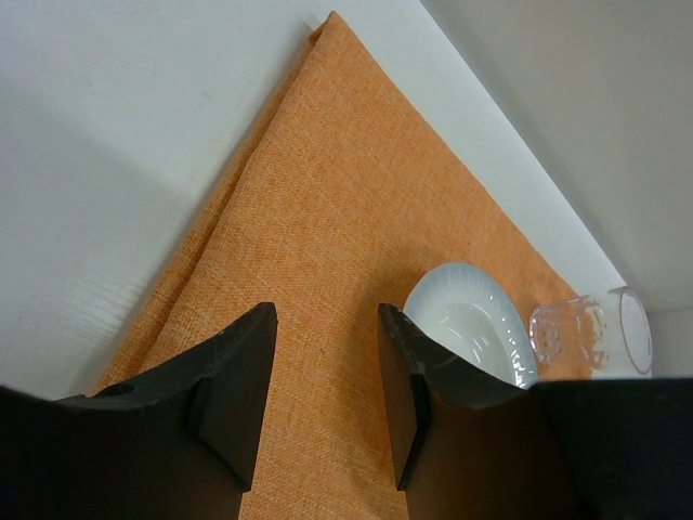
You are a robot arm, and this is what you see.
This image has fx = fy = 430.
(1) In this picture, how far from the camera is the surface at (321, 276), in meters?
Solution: 0.260 meters
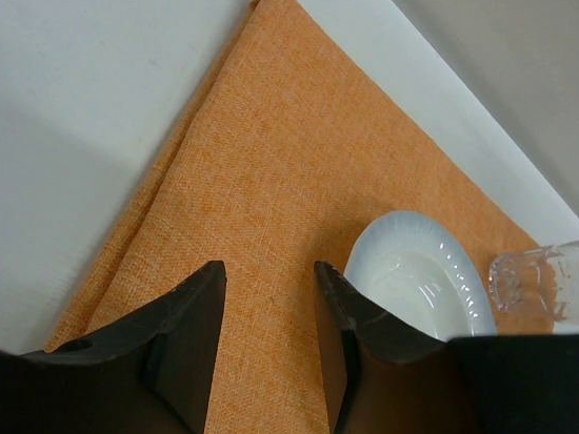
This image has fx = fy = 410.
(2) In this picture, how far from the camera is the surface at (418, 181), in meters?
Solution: 0.384 meters
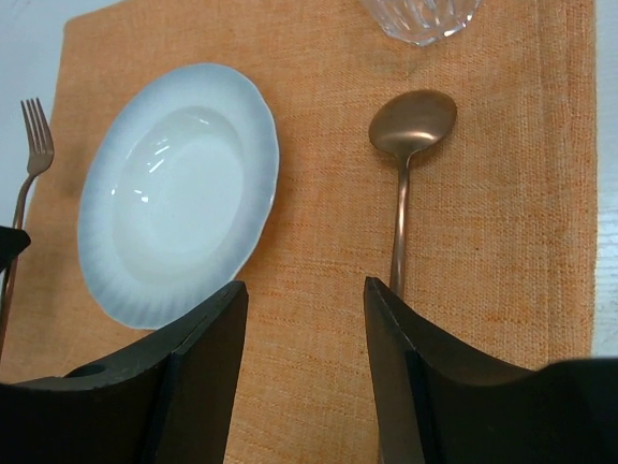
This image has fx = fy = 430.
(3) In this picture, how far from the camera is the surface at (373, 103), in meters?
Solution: 0.258 meters
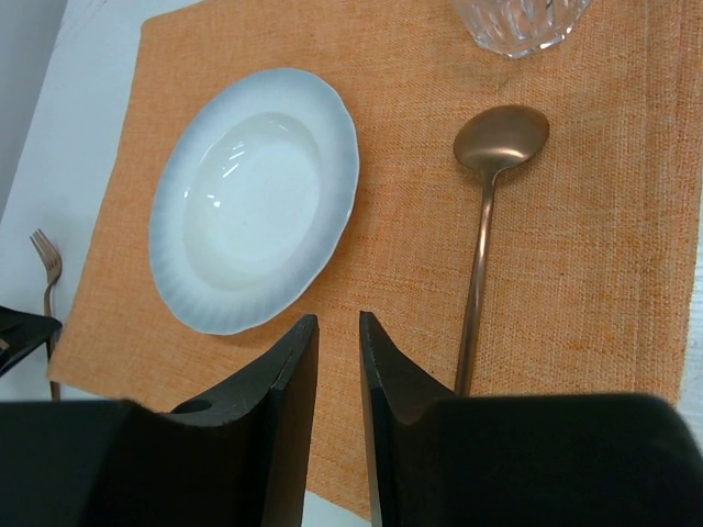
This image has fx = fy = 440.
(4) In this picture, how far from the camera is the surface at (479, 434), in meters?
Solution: 0.032 meters
